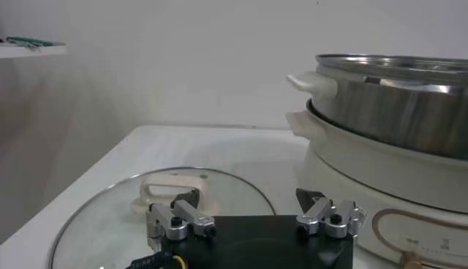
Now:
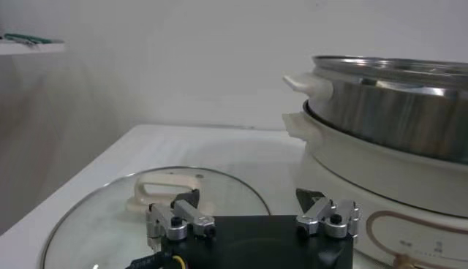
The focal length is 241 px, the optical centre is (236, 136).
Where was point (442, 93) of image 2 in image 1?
[446, 91]
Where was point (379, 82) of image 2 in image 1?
[383, 81]
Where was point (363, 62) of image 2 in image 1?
[367, 60]
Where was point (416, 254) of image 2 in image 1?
[422, 251]
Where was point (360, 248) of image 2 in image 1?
[366, 247]
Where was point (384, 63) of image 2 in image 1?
[387, 61]
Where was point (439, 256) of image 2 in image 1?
[446, 253]
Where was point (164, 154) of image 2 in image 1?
[167, 155]
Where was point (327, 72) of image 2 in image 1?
[331, 70]
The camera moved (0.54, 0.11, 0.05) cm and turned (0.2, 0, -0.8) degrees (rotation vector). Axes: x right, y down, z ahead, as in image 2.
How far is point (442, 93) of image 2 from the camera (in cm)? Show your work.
In image 1: (446, 91)
Lens distortion: small
Without the rotation = (446, 91) rotated by (-0.2, 0, 0.8) degrees = (446, 95)
Parallax in x = 446 − 442 = 4 px, too small to triangulate
Depth by eye ≈ 19.5 cm
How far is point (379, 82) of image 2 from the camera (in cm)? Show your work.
In image 1: (383, 81)
Lens distortion: small
Without the rotation = (383, 81) rotated by (-0.2, 0, 0.8) degrees = (384, 84)
Parallax in x = 384 − 379 = 5 px, too small to triangulate
Depth by eye ≈ 22.3 cm
